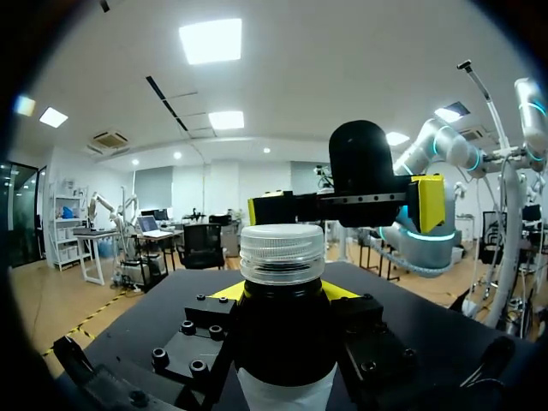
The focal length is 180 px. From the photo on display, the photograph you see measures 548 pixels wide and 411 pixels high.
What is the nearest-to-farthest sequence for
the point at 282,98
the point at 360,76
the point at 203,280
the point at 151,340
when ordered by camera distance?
the point at 151,340, the point at 203,280, the point at 360,76, the point at 282,98

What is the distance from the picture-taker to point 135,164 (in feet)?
11.951

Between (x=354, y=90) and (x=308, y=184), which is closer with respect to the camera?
(x=354, y=90)

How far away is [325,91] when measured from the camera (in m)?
1.936

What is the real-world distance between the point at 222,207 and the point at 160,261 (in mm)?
2325

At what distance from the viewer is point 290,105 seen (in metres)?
2.330

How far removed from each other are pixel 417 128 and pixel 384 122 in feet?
2.702

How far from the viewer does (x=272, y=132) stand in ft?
10.604

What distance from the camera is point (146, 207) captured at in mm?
4008

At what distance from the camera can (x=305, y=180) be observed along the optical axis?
4603mm

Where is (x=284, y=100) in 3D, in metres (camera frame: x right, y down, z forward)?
(0.070, -1.539, 2.190)

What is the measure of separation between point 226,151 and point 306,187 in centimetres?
214.5

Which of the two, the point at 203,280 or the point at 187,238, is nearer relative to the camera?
the point at 203,280

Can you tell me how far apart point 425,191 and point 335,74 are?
7.322 ft

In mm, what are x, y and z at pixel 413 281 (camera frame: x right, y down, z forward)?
(2264, 1181, 2276)

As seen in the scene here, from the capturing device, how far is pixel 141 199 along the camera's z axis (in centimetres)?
397.4

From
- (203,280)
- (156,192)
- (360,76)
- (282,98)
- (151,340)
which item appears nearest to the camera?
(151,340)

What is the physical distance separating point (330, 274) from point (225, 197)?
4.010 meters

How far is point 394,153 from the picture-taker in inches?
145.37

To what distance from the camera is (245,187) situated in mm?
4392

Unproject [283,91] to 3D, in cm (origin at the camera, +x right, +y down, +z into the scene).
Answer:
(5.4, -154.5, 196.8)

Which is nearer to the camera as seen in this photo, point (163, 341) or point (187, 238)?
point (163, 341)

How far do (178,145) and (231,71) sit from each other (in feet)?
7.572
